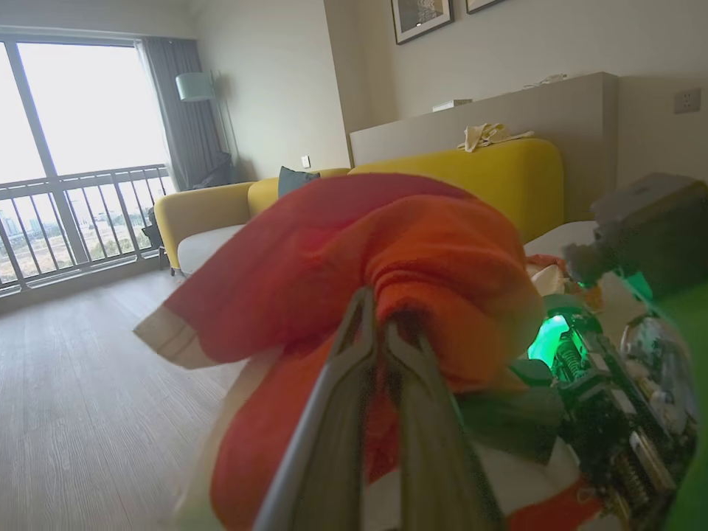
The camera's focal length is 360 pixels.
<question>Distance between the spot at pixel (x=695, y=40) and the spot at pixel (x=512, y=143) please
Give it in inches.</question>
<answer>28.5 in</answer>
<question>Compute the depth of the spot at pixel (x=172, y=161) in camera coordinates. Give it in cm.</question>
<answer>316.9 cm</answer>
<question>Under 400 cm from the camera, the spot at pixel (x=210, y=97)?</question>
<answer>Yes</answer>
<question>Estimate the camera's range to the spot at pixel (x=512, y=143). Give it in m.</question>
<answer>1.227 m</answer>
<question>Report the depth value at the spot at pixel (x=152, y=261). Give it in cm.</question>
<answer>311.9 cm</answer>
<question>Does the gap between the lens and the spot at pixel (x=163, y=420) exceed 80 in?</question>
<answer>No</answer>
